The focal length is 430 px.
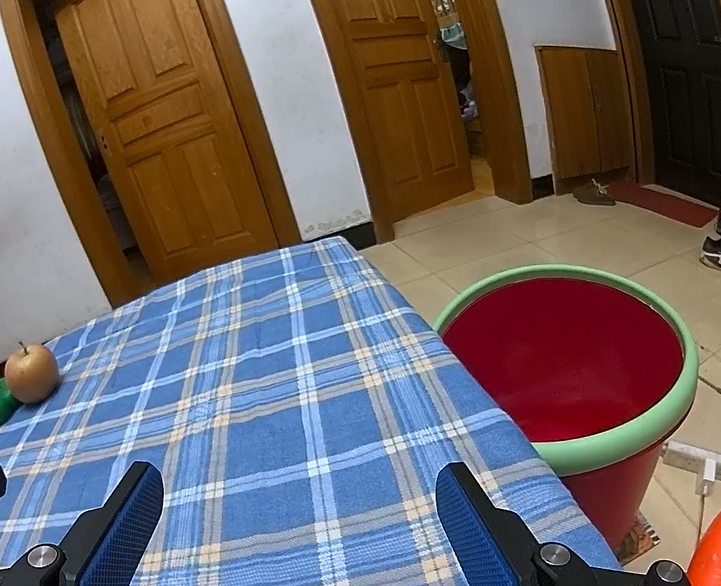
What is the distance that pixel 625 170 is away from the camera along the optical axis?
2.401 m

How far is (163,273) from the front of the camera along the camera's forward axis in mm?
2263

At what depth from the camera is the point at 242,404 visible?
30.7 centimetres

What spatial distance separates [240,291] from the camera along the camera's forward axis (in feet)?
1.620

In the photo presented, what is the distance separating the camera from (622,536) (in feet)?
1.117

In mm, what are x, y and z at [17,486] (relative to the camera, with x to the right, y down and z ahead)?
(-293, 158, 252)

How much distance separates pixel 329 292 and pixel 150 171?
1.999m

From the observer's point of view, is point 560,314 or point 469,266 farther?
point 469,266

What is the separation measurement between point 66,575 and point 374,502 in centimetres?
17.9

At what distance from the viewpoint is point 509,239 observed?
189.4 cm

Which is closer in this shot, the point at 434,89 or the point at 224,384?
the point at 224,384

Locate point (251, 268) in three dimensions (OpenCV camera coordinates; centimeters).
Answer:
(-14.4, -3.4, 55.9)

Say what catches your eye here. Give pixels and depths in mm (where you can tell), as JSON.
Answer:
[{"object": "apple", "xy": [32, 373], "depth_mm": 360}, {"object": "power strip", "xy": [702, 459]}]

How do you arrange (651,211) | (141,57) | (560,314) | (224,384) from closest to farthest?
(224,384) → (560,314) → (141,57) → (651,211)

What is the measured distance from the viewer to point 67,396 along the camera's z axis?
375 mm

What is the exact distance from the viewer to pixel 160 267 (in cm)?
225.0

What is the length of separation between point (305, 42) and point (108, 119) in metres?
1.106

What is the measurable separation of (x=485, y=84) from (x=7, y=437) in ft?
8.321
